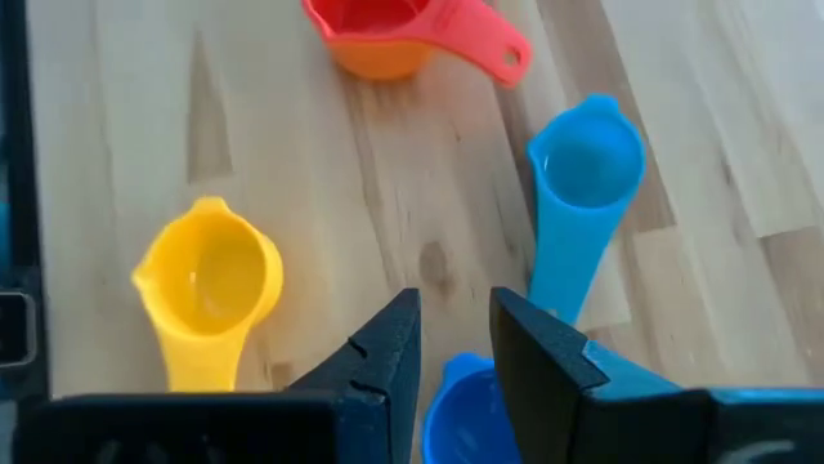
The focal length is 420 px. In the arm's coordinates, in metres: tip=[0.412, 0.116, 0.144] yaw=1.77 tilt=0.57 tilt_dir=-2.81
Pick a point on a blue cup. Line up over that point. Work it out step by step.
Blue cup: at (462, 402)
Going straight down, the gripper lands at: (458, 313)
Error right in the image ≈ 0.002 m
Error up in the image ≈ -0.046 m
Image right, in the arm's axes = (cos(yaw), sin(yaw)) = (cos(1.77), sin(1.77)) = (-0.198, 0.980)
Image up, in the arm's axes = (-sin(yaw), cos(yaw)) = (-0.980, -0.198)
Move = error right × image right + error up × image up = 0.002 × (-0.198, 0.980) + (-0.046) × (-0.980, -0.198) = (0.045, 0.011) m
New position = tip + move = (0.412, 0.116) + (0.045, 0.011) = (0.457, 0.127) m
Length of the move = √(0.045² + 0.011²) = 0.046 m
Lined up before the move (within 0.02 m)? 0.046 ≥ 0.02, so no
